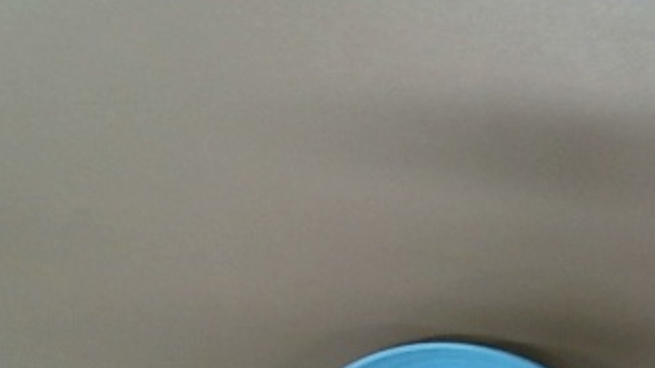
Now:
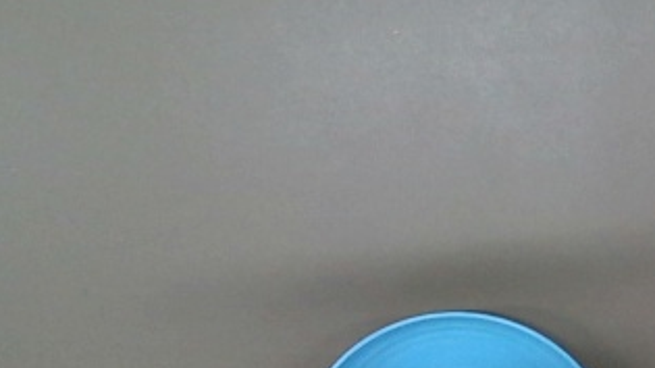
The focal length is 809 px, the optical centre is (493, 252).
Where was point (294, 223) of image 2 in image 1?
[326, 192]
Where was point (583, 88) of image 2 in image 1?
out of view
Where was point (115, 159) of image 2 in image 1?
[134, 69]
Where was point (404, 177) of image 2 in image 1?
[467, 167]
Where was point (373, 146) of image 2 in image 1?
[437, 120]
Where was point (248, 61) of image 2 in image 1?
out of view
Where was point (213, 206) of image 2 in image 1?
[236, 151]
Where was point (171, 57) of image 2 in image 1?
out of view
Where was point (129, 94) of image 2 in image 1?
out of view
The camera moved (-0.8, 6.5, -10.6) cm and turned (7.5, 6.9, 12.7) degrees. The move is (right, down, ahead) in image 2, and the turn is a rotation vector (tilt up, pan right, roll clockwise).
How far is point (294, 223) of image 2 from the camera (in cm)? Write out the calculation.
Same point in image 1: (326, 192)
Lens distortion: small
Corrected for the turn = (326, 192) rotated by (-7.5, -6.9, -12.7) degrees = (224, 348)
Shift in y = 348 - 223 = 125 px
Pixels from centre = 348 - 252 = 96 px
Depth = (focal length · move down - pixels from centre · move ahead) / shift = (809 · 6.5 - 96 · (-10.6)) / 125 = (5258.5 - (-1017.6)) / 125 = 6276.1 / 125 = 50.2 cm
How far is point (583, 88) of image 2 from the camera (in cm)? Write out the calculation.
Same point in image 1: out of view, so can't triangulate
Depth by eye ≈ 49.0 cm
